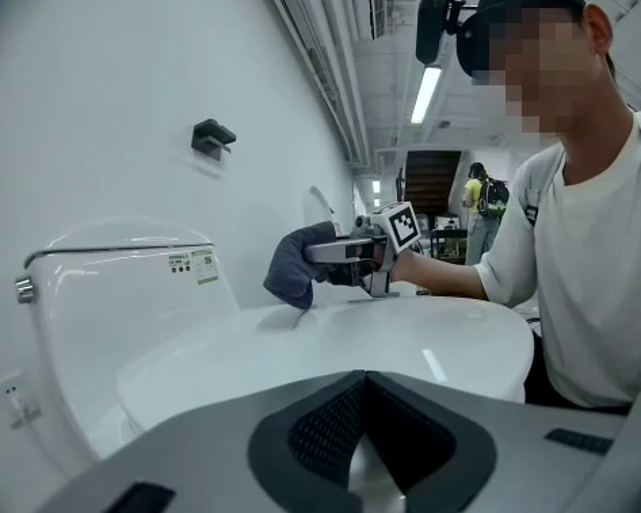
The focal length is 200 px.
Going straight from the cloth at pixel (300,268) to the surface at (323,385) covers 18 cm.
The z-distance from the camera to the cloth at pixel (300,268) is 26 cm.
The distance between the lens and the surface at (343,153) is 383 cm.
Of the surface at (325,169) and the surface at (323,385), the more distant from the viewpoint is the surface at (325,169).
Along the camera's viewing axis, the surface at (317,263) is 30 cm out.
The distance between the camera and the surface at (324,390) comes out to 8 cm.
